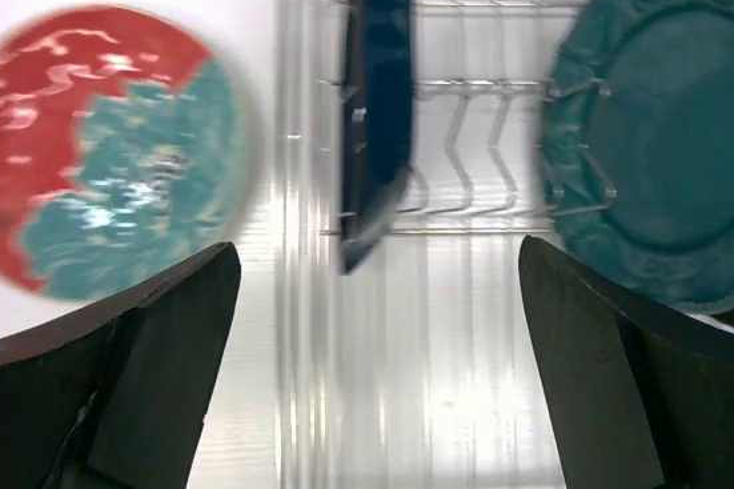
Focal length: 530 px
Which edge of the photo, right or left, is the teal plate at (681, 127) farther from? Left.
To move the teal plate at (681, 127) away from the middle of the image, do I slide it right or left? Right.
